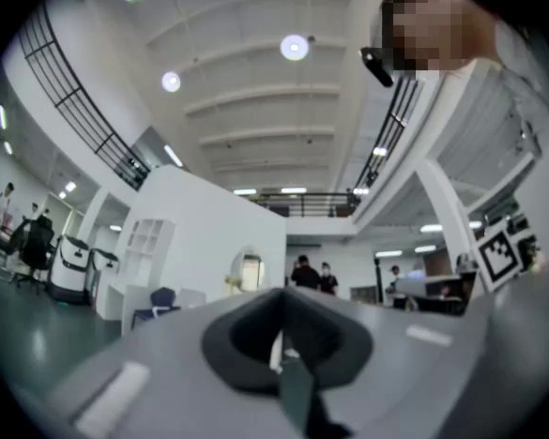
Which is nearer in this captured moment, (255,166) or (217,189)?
(217,189)

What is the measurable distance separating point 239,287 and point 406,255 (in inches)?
247.49

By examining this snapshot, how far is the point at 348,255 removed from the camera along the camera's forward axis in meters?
4.169

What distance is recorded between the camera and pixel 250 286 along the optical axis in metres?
1.680

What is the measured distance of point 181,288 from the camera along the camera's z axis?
1738 millimetres

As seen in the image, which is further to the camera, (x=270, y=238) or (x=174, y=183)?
(x=174, y=183)

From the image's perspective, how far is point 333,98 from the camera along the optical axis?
3.389 metres

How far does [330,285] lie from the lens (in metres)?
2.765

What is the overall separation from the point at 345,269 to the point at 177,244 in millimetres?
4427

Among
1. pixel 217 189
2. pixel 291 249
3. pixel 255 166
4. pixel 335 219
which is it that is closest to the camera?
pixel 217 189

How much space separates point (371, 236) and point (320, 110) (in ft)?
14.185

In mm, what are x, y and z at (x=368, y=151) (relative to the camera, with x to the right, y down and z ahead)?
(3393, -2490, 4247)

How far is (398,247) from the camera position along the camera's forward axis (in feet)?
14.045

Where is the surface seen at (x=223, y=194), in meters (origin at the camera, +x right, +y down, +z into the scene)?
(-0.893, -0.437, 2.401)

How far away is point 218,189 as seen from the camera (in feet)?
8.124

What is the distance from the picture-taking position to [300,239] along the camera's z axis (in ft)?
13.007

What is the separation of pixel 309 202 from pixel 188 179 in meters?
3.301

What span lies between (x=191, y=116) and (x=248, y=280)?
18.989 feet

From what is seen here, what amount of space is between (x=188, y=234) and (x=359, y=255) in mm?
4770

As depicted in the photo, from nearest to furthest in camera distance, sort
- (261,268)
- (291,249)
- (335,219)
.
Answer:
1. (261,268)
2. (335,219)
3. (291,249)

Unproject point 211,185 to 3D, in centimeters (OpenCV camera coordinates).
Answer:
(-120.8, -65.5, 255.8)

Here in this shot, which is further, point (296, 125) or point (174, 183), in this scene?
point (296, 125)

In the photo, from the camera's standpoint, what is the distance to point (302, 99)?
357.2 centimetres
